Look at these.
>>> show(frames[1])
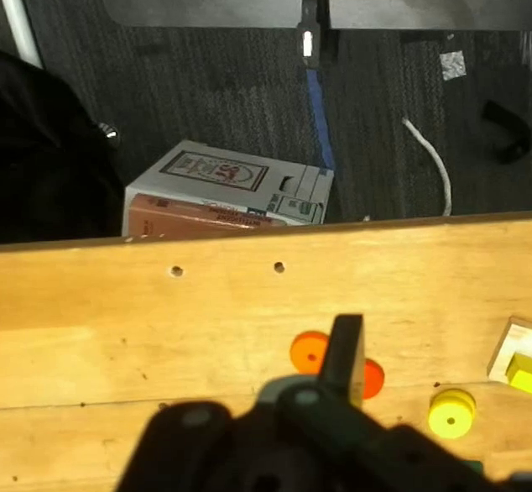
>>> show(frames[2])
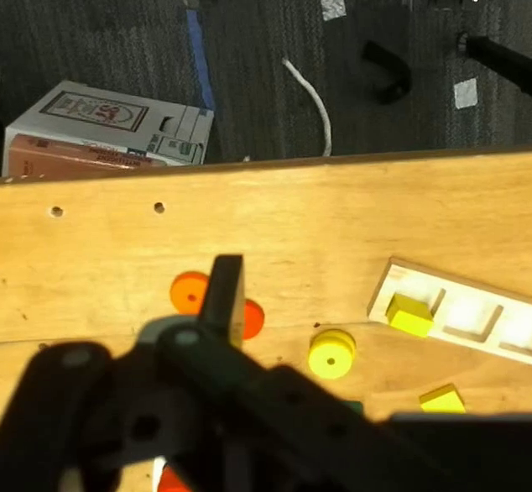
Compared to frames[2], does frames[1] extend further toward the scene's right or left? left
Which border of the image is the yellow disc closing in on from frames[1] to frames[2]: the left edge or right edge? left edge
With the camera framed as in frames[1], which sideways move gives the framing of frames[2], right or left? right
